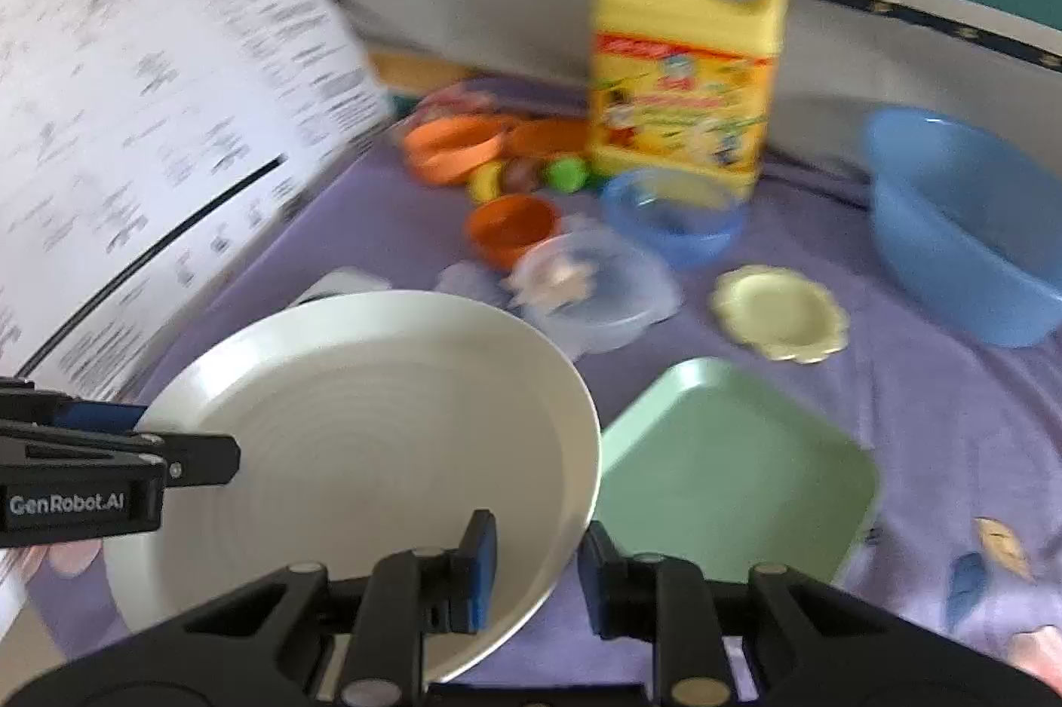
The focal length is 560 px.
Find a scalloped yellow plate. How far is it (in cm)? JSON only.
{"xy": [770, 310], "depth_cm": 38.0}
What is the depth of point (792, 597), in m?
0.077
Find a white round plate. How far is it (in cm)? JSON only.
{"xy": [381, 415], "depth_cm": 18.5}
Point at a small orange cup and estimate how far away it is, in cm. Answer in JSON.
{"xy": [514, 221], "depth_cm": 42.3}
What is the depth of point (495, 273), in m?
0.417
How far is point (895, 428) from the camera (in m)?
0.311
